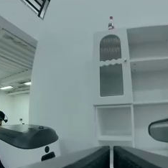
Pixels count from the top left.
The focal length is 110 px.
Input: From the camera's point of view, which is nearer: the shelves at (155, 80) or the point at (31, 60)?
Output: shelves at (155, 80)
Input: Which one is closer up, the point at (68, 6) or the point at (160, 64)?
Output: point at (160, 64)
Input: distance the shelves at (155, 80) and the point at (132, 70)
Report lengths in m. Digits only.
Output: 0.23
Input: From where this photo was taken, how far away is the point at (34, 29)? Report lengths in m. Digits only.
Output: 1.79
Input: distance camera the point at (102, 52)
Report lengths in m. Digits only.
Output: 0.89
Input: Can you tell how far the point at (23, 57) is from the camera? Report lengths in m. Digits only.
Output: 2.93
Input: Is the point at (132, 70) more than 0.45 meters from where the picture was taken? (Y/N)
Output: Y
